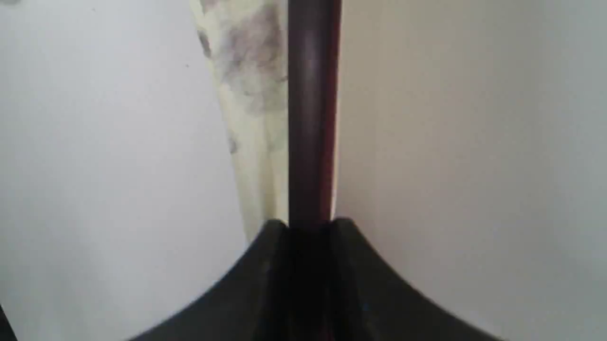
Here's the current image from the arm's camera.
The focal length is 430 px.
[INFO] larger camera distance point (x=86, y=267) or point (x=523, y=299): Point (x=86, y=267).
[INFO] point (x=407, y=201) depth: 6 inches.
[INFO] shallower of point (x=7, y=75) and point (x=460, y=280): Point (x=460, y=280).
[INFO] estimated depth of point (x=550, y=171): 5 inches.
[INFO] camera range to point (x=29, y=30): 14 inches.
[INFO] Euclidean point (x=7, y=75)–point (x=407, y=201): 16 inches.
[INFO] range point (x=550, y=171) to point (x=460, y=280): 2 inches.
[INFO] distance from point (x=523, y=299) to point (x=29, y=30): 15 inches.
